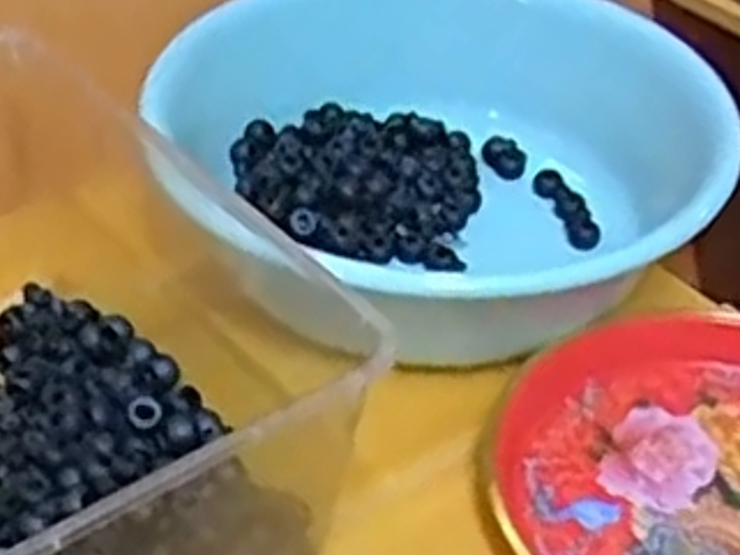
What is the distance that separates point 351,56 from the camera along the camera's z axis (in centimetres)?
80.8

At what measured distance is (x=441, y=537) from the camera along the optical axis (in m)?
0.64

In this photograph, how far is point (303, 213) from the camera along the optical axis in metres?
0.74

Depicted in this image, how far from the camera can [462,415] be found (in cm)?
66.2

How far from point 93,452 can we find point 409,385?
0.16m

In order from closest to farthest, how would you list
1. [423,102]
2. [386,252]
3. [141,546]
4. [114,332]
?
[141,546], [114,332], [386,252], [423,102]

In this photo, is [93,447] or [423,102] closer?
[93,447]

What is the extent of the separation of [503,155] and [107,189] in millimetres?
232

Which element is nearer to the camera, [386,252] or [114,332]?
[114,332]

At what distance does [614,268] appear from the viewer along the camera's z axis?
0.62 metres

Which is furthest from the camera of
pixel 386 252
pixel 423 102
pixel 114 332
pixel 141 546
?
pixel 423 102

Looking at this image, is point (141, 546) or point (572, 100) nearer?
point (141, 546)

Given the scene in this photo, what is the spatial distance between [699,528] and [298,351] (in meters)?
0.21

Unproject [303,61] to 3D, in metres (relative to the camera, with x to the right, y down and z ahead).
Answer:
(-0.039, -0.127, 0.811)

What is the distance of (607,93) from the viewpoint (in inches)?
30.89

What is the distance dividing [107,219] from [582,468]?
0.949ft

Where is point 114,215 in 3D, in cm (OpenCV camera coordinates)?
(-13.9, -3.4, 74.7)

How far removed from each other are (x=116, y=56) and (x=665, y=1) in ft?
1.50

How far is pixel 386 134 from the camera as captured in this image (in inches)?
31.87

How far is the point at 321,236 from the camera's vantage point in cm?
73.6

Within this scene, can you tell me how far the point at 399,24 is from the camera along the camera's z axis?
802 mm

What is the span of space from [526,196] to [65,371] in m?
0.29

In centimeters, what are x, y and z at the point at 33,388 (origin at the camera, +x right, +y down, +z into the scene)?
(-15.9, 5.2, 64.6)
